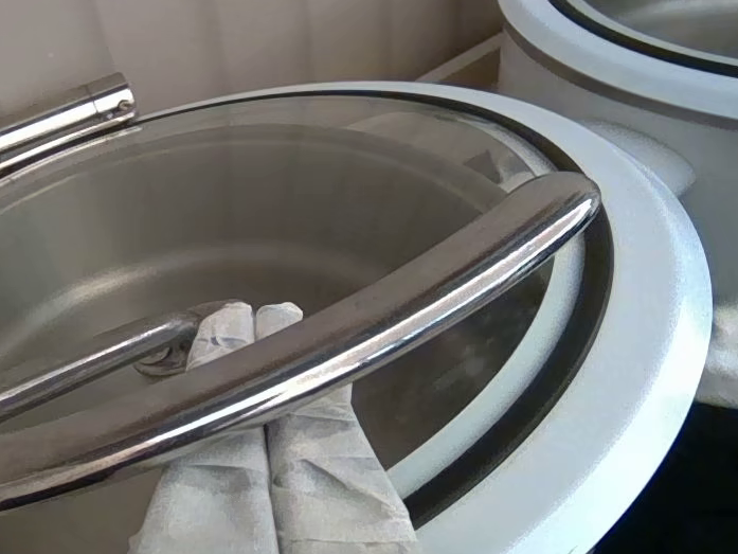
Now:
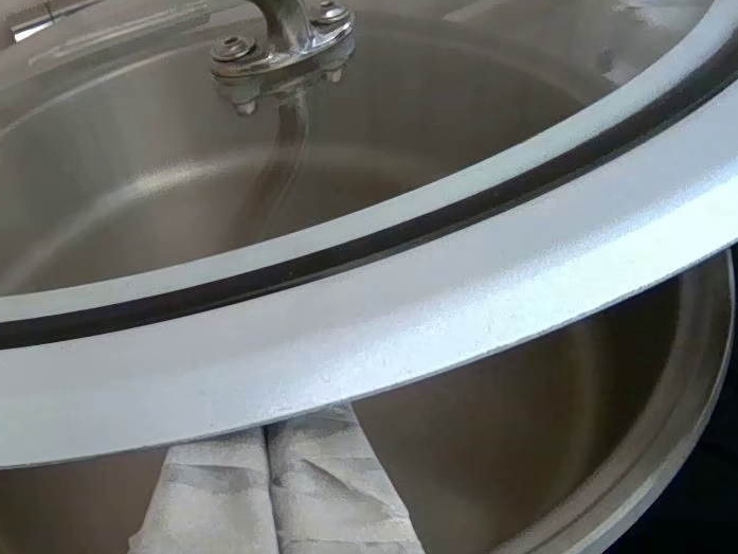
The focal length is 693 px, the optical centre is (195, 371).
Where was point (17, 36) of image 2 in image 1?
out of view
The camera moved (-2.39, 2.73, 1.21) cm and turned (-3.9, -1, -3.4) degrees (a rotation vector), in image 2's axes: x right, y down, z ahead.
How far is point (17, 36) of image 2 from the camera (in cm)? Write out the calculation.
Match in image 1: out of view, so can't triangulate
Depth by eye ≈ 38.8 cm
